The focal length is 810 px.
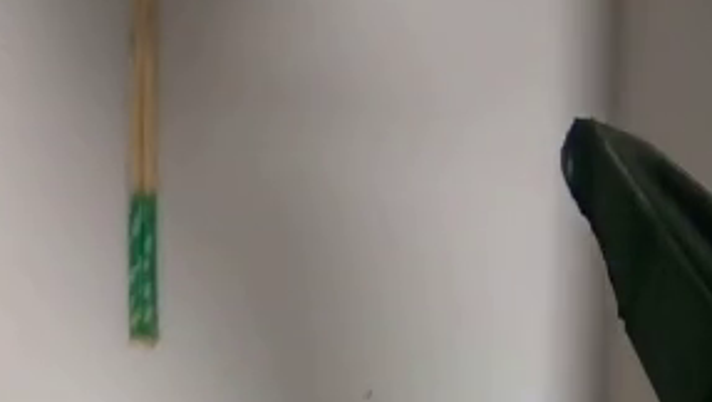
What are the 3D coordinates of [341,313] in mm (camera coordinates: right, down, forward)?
(-9, 58, 426)

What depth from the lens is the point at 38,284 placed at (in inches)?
15.84

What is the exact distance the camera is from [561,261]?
43.1 centimetres

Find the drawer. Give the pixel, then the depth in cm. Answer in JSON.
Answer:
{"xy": [410, 212], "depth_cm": 43.3}

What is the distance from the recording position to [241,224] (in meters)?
0.422

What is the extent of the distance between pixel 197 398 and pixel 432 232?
14.8 centimetres

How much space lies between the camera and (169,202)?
0.416 meters

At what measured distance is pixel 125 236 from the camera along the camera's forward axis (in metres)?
0.418

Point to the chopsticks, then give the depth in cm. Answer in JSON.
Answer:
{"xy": [142, 110], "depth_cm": 41.4}

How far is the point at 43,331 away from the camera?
0.401 meters

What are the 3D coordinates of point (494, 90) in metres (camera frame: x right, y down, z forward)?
(0.069, -0.058, 0.436)

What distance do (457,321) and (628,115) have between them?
0.129m

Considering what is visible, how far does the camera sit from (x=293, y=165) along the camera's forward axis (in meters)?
0.428

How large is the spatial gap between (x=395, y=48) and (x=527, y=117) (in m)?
0.075

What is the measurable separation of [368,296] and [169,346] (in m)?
0.105

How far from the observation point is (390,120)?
1.417 feet
